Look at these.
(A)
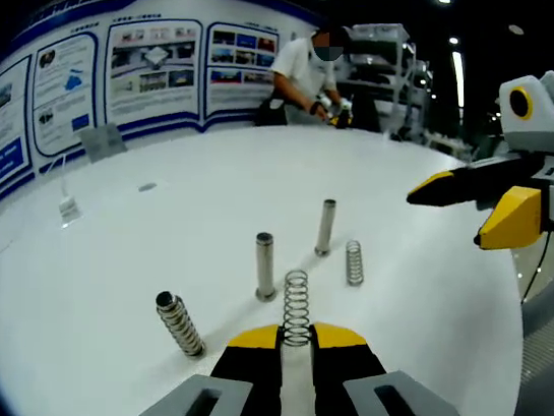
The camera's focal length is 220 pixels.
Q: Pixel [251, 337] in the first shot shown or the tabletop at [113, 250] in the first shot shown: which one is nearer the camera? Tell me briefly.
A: It's pixel [251, 337] in the first shot shown.
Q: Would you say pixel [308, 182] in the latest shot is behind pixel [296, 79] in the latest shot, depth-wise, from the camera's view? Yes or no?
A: no
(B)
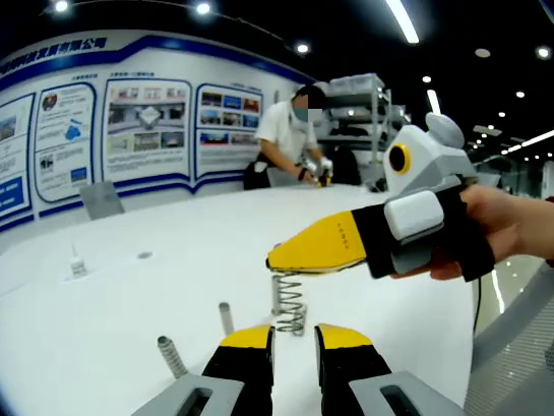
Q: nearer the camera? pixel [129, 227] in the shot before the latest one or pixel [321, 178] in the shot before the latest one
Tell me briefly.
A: Pixel [129, 227] in the shot before the latest one, it seems.
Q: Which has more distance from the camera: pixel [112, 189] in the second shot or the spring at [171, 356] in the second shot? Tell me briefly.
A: Pixel [112, 189] in the second shot is farther.
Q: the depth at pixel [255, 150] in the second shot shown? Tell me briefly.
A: I'd say 279.1 centimeters.
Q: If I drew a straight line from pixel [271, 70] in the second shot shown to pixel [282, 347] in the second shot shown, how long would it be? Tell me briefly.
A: I get 327.6 centimeters.
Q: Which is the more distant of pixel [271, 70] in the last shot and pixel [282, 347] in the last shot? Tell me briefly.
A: Farther: pixel [271, 70] in the last shot
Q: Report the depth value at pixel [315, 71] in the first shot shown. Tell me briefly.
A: It's 127.1 centimeters away.
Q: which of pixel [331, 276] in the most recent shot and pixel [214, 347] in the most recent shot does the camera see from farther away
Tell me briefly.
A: Looks like pixel [331, 276] in the most recent shot.
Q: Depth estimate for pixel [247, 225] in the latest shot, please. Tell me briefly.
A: Roughly 65.9 centimeters.
